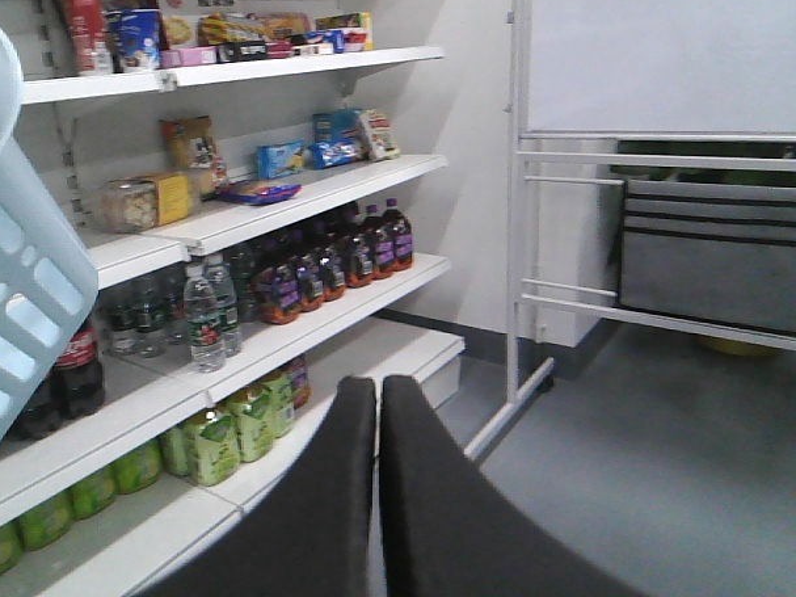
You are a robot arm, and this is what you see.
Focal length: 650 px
Current distance from fingertips to the light blue slotted plastic basket near 25,268 (meters)? Just the number.
0.169
